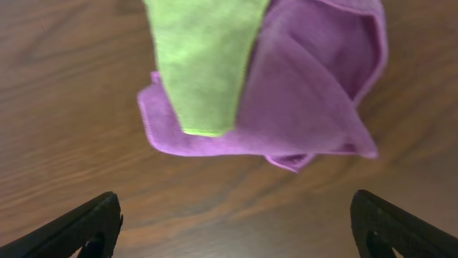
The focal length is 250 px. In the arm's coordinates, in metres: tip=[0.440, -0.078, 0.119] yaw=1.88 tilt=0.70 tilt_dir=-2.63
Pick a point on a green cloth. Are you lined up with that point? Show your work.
Green cloth: at (206, 17)
Going straight down, the gripper lands at: (256, 195)
Error right in the picture ≈ -0.040 m
Error up in the picture ≈ 0.157 m
Picture right, in the arm's axes = (cos(yaw), sin(yaw)) = (cos(1.88), sin(1.88)) = (-0.304, 0.953)
Picture up, in the arm's axes = (-sin(yaw), cos(yaw)) = (-0.953, -0.304)
Move = error right × picture right + error up × picture up = -0.040 × (-0.304, 0.953) + 0.157 × (-0.953, -0.304) = (-0.137, -0.086) m
Target = tip + move = (0.440, -0.078) + (-0.137, -0.086) = (0.303, -0.164) m
Distance to move = √((-0.137)² + (-0.086)²) = 0.162 m
Lined up (within 0.02 m)? 0.162 ≥ 0.02, so no
